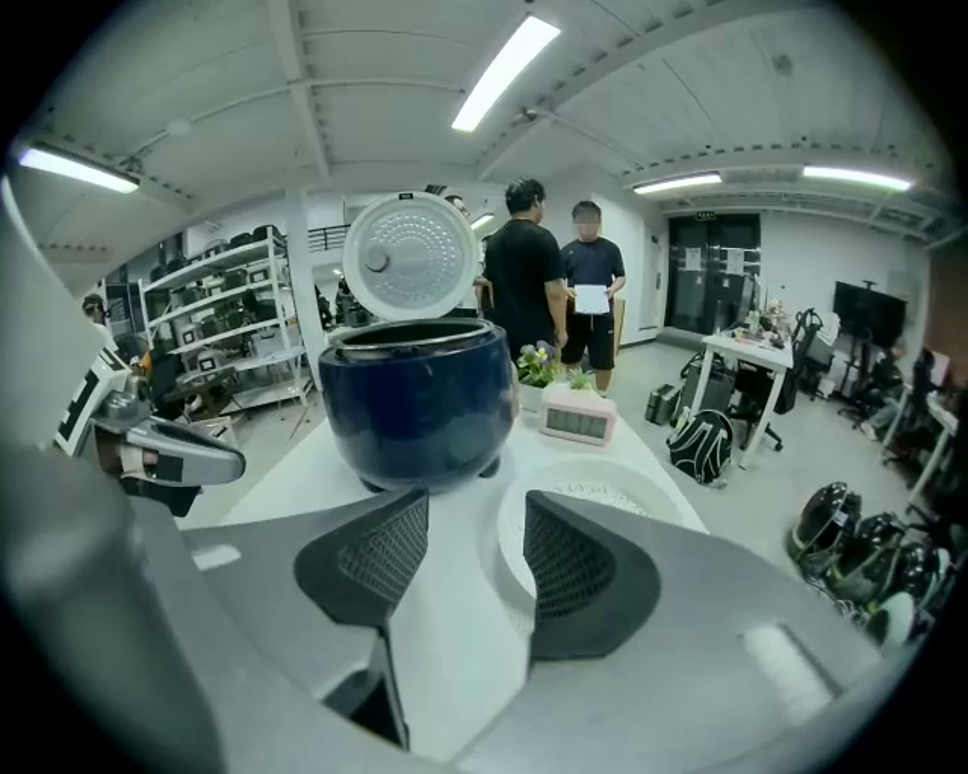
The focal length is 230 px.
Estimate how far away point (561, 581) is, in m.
0.073
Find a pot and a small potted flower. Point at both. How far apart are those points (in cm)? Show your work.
Pot: at (418, 396), depth ~ 22.5 cm
Small potted flower: at (536, 363), depth ~ 47.2 cm
Difference across the image ~ 18.8 cm
Depth difference = 47.2 - 22.5 = 24.7 cm
Total distance = sqrt(difference across the image**2 + depth difference**2) = sqrt(18.8**2 + 24.7**2) = 31.0 cm
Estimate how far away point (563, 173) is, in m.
2.558
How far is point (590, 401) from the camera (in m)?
0.391
